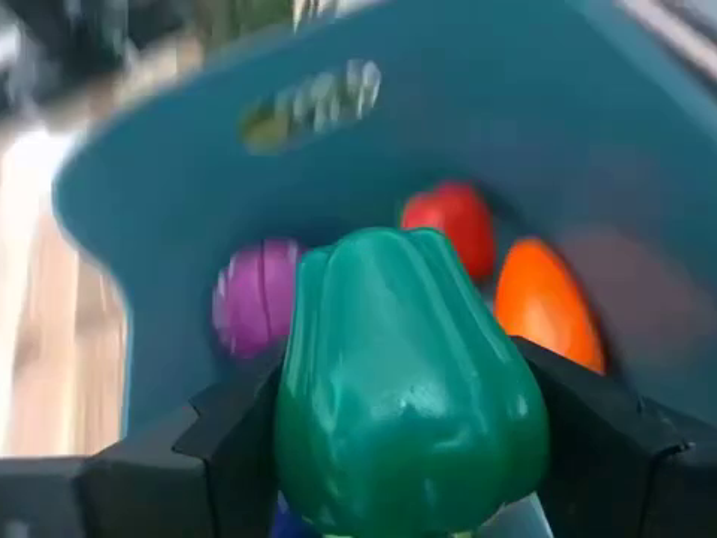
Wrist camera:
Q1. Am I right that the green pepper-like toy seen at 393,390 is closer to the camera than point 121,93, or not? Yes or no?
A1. yes

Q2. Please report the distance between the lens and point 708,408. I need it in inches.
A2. 5.3

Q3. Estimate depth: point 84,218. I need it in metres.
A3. 0.176

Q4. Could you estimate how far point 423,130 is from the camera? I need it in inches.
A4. 7.9

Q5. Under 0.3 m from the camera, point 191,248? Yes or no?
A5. yes

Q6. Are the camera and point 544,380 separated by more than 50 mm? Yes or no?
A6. yes

